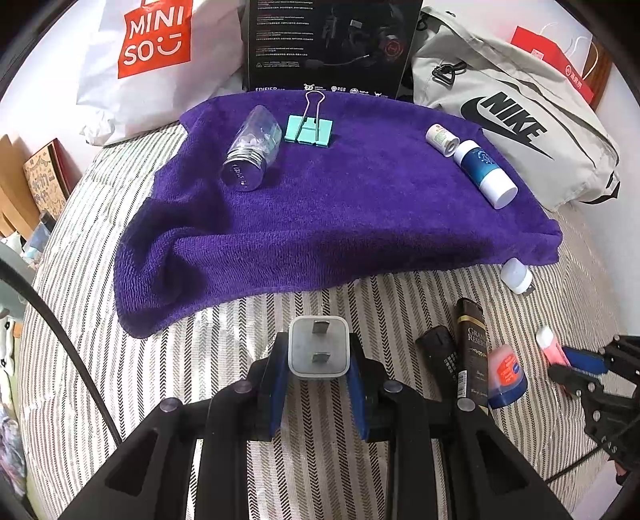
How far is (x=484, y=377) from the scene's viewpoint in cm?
10.3

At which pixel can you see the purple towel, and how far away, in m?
(320,208), 0.166 m

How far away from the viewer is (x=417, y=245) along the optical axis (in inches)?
4.90

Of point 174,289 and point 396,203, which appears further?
point 396,203

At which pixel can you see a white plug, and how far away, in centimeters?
(319,347), 9.7 centimeters

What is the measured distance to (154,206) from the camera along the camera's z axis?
0.099 metres

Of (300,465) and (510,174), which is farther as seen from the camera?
(510,174)

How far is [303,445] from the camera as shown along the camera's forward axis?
0.332ft

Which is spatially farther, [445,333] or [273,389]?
[445,333]

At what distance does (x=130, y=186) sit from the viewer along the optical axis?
0.174 m

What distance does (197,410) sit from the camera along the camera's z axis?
0.067m

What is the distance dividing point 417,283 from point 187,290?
138 mm

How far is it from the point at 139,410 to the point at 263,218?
14.5 cm

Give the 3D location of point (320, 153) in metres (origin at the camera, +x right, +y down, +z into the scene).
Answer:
(0.003, -0.110, 0.198)

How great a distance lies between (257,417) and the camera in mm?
65

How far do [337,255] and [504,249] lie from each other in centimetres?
12.8

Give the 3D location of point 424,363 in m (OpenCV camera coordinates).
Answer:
(0.062, 0.050, 0.126)

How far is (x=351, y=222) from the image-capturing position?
0.534ft

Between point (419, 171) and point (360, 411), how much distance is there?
0.213 meters
